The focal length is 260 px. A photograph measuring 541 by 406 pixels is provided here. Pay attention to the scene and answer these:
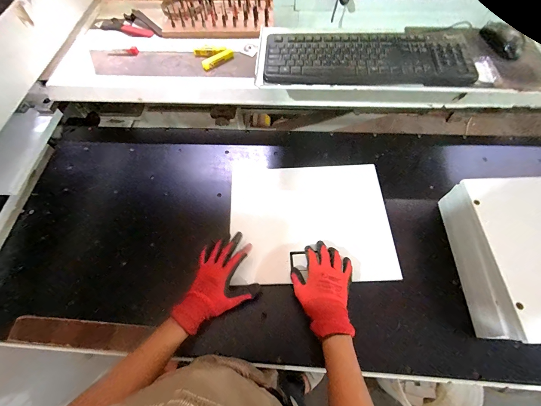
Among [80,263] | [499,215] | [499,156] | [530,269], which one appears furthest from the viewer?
[499,156]

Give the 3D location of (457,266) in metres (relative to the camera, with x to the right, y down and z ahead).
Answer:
(0.412, 0.140, 0.575)

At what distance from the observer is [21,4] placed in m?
0.628

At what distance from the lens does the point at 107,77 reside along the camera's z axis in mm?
714

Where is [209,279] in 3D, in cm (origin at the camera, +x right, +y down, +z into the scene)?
(-12.5, 15.7, 53.8)

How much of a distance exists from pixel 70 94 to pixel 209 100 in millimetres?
390

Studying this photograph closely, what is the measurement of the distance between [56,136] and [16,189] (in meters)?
0.191

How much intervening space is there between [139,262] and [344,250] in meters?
0.487

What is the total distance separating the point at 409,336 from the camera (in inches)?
23.53

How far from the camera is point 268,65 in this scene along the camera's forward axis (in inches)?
22.28

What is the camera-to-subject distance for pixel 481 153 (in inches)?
28.49

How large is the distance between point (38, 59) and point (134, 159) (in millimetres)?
336

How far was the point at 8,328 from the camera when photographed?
21.96 inches

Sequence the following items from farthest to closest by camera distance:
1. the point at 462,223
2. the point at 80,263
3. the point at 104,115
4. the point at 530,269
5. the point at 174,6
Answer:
the point at 104,115
the point at 174,6
the point at 80,263
the point at 462,223
the point at 530,269

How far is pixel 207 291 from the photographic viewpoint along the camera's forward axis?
0.528 meters

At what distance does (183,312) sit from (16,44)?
0.742 meters

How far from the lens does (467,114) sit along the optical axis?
1275mm

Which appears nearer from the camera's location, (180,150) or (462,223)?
(462,223)

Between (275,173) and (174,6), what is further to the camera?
(174,6)

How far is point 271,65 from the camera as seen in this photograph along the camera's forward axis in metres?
0.566

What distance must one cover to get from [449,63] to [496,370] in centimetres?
62.0

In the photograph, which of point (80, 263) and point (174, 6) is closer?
point (80, 263)

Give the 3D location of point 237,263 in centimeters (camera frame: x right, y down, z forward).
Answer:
(-6.8, 12.6, 54.3)
